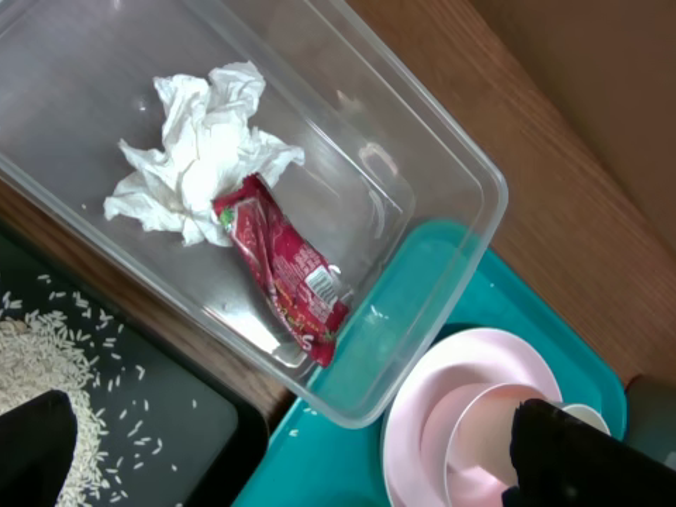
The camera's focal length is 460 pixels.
Give me the range from the camera to the point at (x=282, y=461).
Close to 32.9 cm.
ok so the point at (x=426, y=266) and the point at (x=668, y=262), which one is further away from the camera in this shot
The farther one is the point at (x=668, y=262).
Tell me how far into the scene the point at (x=95, y=292) sits, measured from the camera.
Around 28.2 cm.
Need depth of the point at (x=295, y=337) from the camera.
30.8 cm.
Estimate the distance from the camera to the point at (x=431, y=248).
Its depth is about 38.5 cm.
Calculate the distance from the point at (x=431, y=248) to the point at (x=668, y=262).
Straight line: 33.0 cm.
